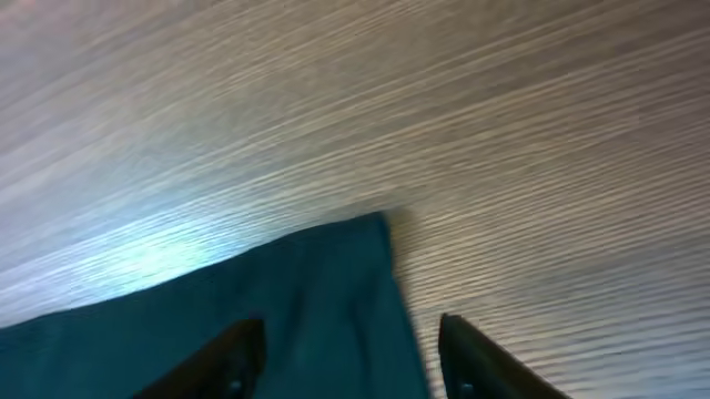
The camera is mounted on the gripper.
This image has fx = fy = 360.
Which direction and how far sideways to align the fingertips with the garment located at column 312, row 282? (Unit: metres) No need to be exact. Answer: 0.02 metres left or so.
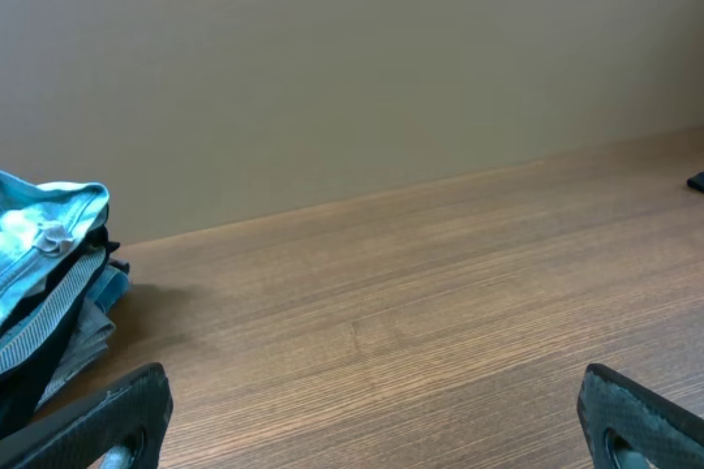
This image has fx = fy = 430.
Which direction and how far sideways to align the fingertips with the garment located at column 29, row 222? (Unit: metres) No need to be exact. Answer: 0.26 metres left or so.
